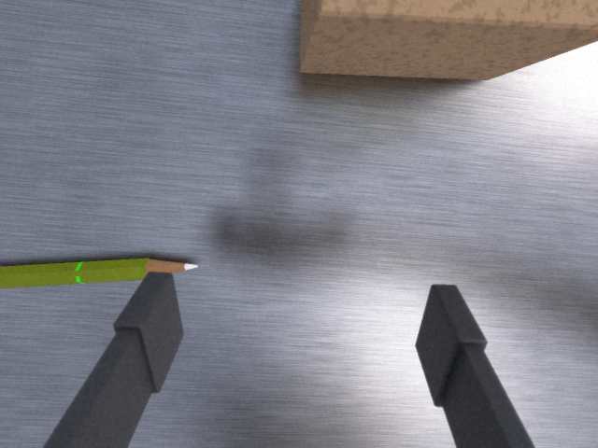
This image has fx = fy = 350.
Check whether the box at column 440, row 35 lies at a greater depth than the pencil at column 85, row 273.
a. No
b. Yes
a
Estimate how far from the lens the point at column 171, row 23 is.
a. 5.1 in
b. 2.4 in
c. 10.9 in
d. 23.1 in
a
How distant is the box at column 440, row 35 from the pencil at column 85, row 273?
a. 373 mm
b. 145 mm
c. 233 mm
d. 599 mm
b
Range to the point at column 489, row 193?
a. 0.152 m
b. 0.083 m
a
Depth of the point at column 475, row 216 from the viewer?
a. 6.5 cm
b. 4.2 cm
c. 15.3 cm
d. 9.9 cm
c
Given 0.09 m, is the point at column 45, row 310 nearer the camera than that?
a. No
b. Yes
a
